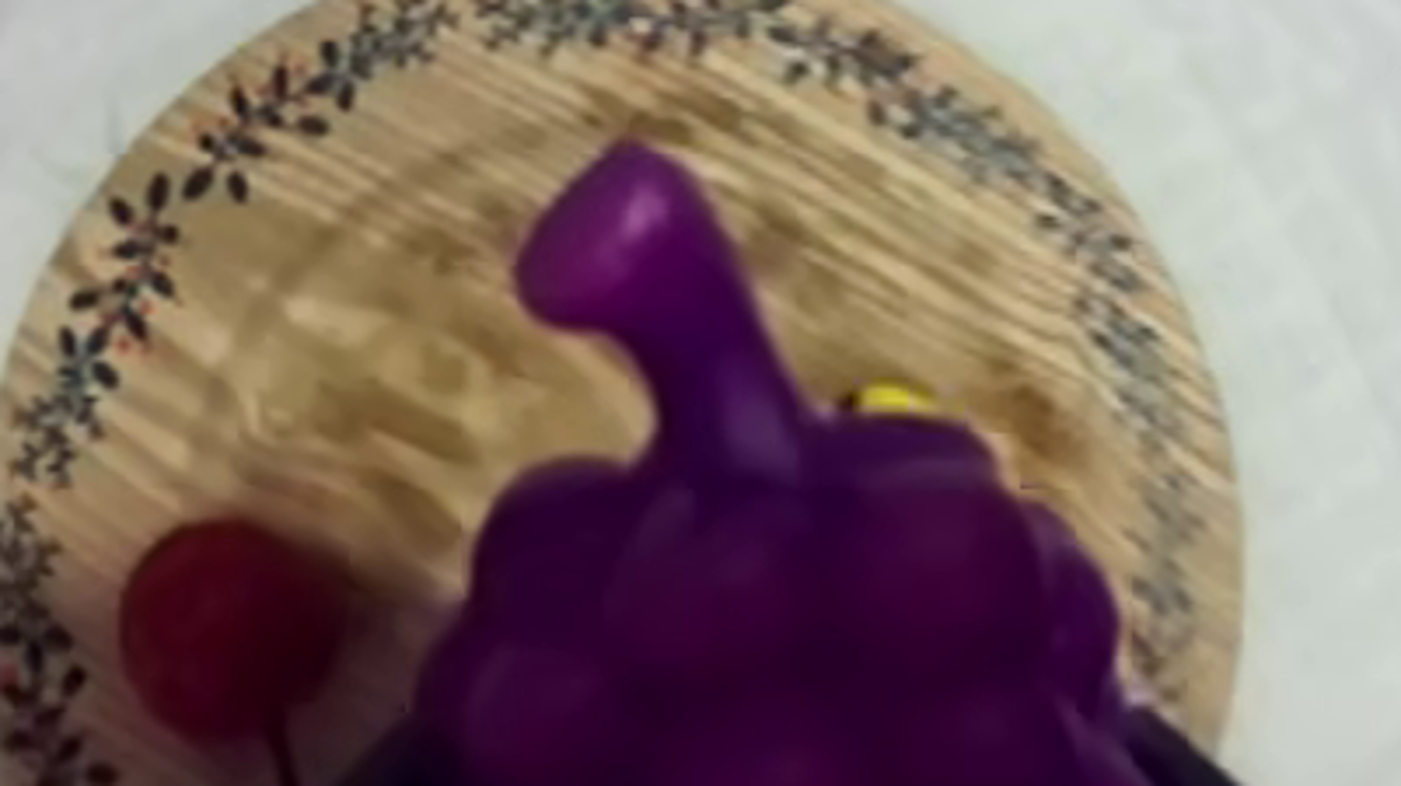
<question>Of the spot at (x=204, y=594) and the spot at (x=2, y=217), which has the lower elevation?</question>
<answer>the spot at (x=2, y=217)</answer>
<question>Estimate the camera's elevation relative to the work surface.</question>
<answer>13.0in</answer>
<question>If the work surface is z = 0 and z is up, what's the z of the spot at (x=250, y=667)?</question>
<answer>1.6in</answer>
